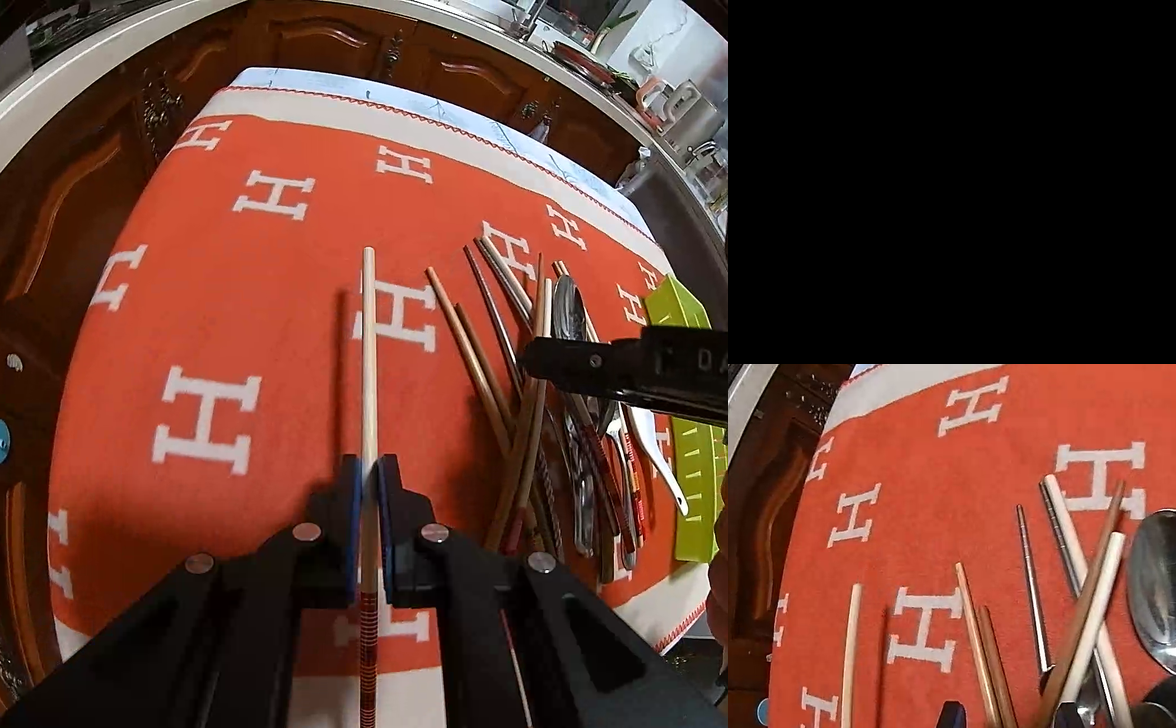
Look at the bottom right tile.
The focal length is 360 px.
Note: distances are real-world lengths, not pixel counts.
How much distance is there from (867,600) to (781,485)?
301 mm

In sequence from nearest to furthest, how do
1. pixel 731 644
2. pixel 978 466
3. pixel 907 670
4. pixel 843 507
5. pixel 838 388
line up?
pixel 907 670, pixel 978 466, pixel 843 507, pixel 731 644, pixel 838 388

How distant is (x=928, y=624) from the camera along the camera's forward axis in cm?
19.2

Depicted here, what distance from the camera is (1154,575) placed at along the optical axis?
0.385ft

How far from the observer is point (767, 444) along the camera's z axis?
41.8cm

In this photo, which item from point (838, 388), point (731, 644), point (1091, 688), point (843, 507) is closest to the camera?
point (1091, 688)

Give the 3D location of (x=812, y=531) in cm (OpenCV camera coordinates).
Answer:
(-11.7, -1.7, 29.1)

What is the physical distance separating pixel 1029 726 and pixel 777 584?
38.6cm

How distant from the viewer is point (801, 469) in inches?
18.50

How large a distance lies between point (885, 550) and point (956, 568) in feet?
0.20

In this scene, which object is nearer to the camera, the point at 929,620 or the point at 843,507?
the point at 929,620

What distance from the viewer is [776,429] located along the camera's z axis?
42.9cm

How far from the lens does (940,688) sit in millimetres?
175

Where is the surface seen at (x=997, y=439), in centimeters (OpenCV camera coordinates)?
(2.5, -6.4, 21.0)

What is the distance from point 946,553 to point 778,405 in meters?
0.39

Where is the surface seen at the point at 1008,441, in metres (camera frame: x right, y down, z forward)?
(0.031, -0.062, 0.205)

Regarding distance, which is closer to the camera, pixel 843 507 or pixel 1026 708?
pixel 1026 708

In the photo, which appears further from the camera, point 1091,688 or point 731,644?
point 731,644

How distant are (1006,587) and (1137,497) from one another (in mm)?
77

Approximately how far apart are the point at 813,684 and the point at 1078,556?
7.84 inches

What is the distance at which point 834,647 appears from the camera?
23.1 centimetres

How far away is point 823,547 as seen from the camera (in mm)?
274

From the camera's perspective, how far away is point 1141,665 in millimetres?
126
